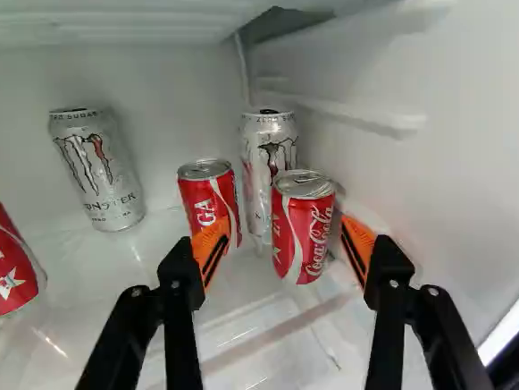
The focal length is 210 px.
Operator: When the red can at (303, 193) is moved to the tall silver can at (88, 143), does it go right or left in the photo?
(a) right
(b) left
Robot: b
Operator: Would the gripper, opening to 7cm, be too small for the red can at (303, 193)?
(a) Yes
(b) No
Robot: b
